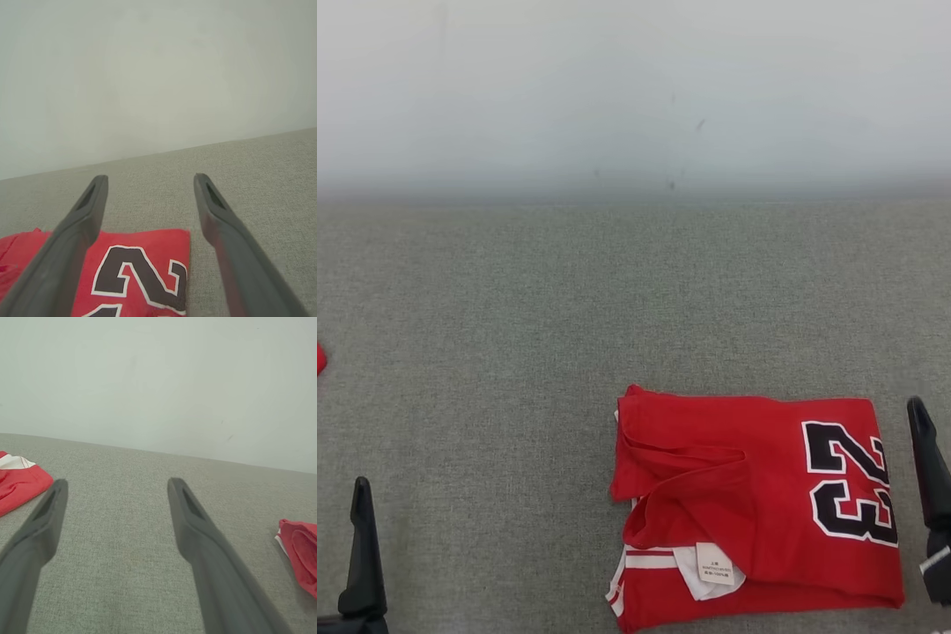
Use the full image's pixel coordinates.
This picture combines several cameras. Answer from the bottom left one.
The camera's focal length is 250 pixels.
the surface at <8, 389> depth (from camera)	53 centimeters
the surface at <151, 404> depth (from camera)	60 centimeters
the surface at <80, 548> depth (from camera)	23 centimeters
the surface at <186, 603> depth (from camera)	21 centimeters
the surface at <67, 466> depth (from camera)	35 centimeters
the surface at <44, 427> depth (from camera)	58 centimeters
